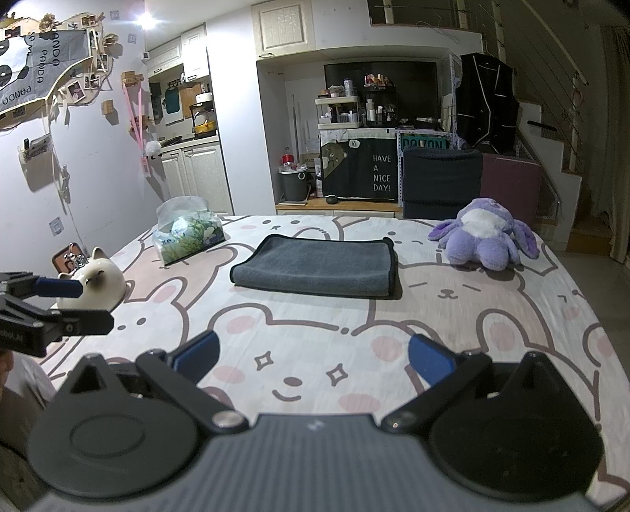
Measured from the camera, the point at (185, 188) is 2.6 m away.
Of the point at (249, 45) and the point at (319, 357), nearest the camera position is the point at (319, 357).
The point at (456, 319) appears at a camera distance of 0.4 m.
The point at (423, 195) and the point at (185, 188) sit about 2.3 m from each other.
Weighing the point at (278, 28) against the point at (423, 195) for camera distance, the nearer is the point at (423, 195).
